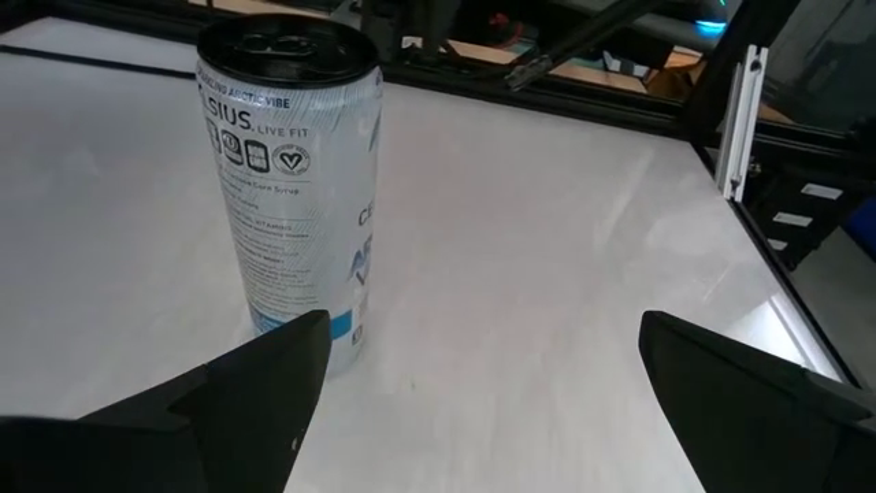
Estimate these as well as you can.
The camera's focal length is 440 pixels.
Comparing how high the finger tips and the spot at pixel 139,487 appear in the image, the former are higher.
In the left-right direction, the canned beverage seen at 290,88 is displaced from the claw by 5.2 cm to the left.
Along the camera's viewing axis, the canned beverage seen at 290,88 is 12.2 cm out.
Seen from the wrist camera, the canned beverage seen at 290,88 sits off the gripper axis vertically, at 5.6 cm up.
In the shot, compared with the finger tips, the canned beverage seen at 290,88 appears higher.
